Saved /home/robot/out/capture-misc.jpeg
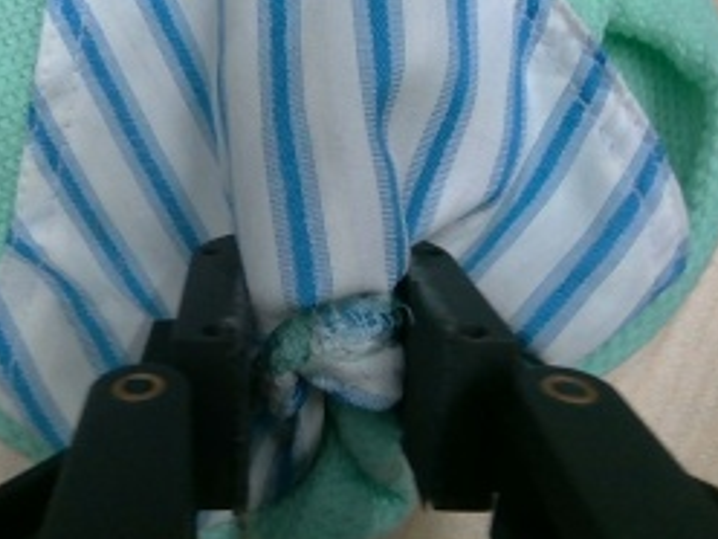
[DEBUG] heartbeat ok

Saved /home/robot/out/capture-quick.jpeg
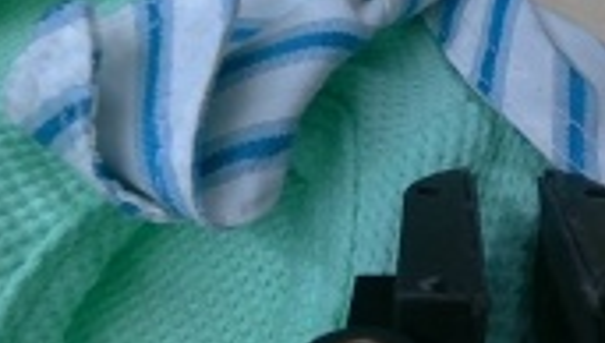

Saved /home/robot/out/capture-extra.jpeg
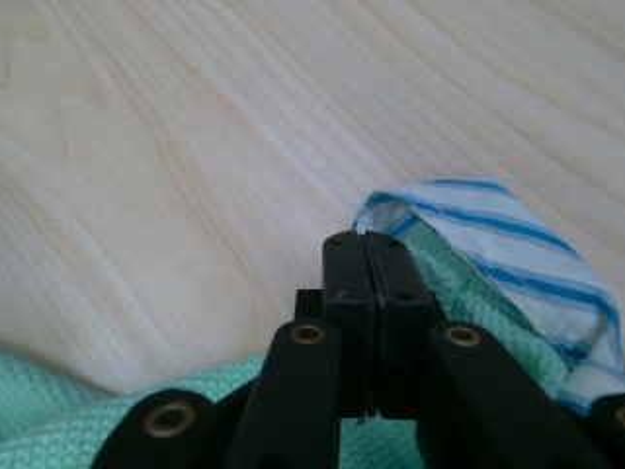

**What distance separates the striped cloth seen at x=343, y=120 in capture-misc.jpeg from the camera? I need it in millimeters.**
The depth of the striped cloth seen at x=343, y=120 in capture-misc.jpeg is 86 mm.

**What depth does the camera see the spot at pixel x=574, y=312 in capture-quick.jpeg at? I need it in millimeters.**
The spot at pixel x=574, y=312 in capture-quick.jpeg is at a depth of 74 mm.

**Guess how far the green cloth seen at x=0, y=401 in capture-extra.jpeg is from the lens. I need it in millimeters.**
Along the camera's viewing axis, the green cloth seen at x=0, y=401 in capture-extra.jpeg is 88 mm out.

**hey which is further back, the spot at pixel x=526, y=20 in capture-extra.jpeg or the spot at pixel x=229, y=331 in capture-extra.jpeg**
When the spot at pixel x=526, y=20 in capture-extra.jpeg and the spot at pixel x=229, y=331 in capture-extra.jpeg are compared by camera distance, the farther is the spot at pixel x=526, y=20 in capture-extra.jpeg.

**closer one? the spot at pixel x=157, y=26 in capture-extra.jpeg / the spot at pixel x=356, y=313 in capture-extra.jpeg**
When the spot at pixel x=157, y=26 in capture-extra.jpeg and the spot at pixel x=356, y=313 in capture-extra.jpeg are compared by distance to the camera, the closer is the spot at pixel x=356, y=313 in capture-extra.jpeg.

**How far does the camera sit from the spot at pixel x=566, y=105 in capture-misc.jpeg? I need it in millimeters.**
The camera sees the spot at pixel x=566, y=105 in capture-misc.jpeg at a depth of 99 mm.

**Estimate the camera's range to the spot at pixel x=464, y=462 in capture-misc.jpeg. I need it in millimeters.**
In camera coordinates, the spot at pixel x=464, y=462 in capture-misc.jpeg has a depth of 77 mm.

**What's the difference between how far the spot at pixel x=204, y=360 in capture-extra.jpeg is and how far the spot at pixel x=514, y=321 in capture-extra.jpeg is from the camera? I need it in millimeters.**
The spot at pixel x=204, y=360 in capture-extra.jpeg is farther from the camera than the spot at pixel x=514, y=321 in capture-extra.jpeg by 24 mm.

